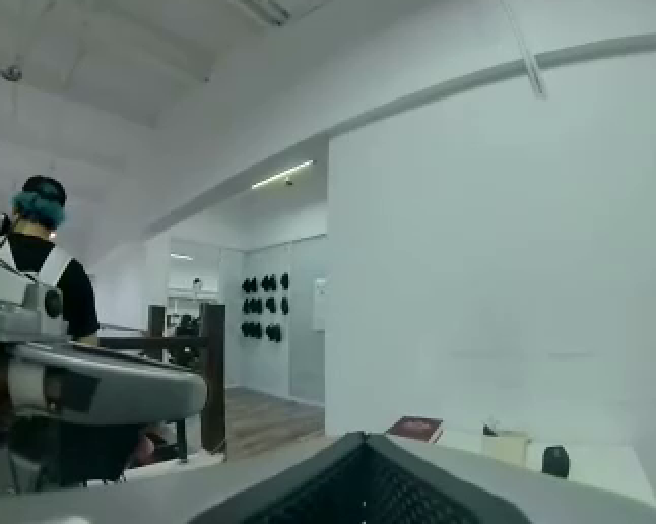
Find the real distance, not the image one, between pixel (x=171, y=141) and pixel (x=234, y=183).
1.56 meters
Pixel (x=281, y=165) is less than 1 meter from camera, true?
No
Is the separation between pixel (x=234, y=183) and the camera under 5 meters?
Yes
Tell me how far into the scene pixel (x=116, y=230) sits, measured from the camera.
It's roughly 4.28 meters from the lens.
Does pixel (x=508, y=167) or pixel (x=124, y=260) sit farther from the camera?
The more distant is pixel (x=124, y=260).
Seen from the camera, which is farther off, pixel (x=171, y=141) or pixel (x=256, y=334)?
That would be pixel (x=256, y=334).
What's the 3D distance pixel (x=124, y=260) to pixel (x=508, y=167)?
About 5.29 meters.
